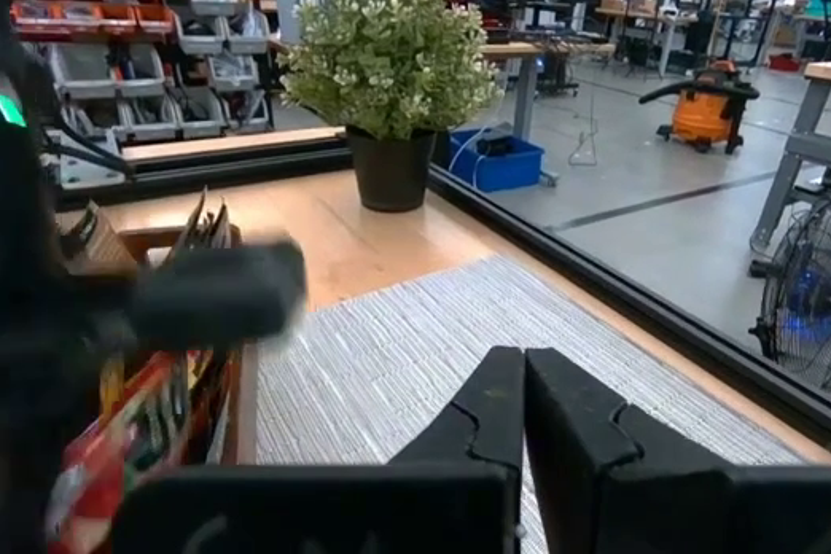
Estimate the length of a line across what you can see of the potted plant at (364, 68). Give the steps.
Real span ≈ 14.8 cm
Edge pixels: (298, 21), (449, 128)
Span in pixels = √((449 − 298)² + (128 − 21)²) = 185 px
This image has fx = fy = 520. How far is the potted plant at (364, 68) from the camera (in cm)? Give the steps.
Depth = focal length × real span / span in pixels = 520 × 14.8 / 185 = 41.6 cm
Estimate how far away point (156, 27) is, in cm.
178.9
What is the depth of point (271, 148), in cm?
60.0
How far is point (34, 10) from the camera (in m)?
1.718
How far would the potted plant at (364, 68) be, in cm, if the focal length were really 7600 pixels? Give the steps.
Depth = focal length × real span / span in pixels = 7600 × 14.8 / 185 = 608.0 cm
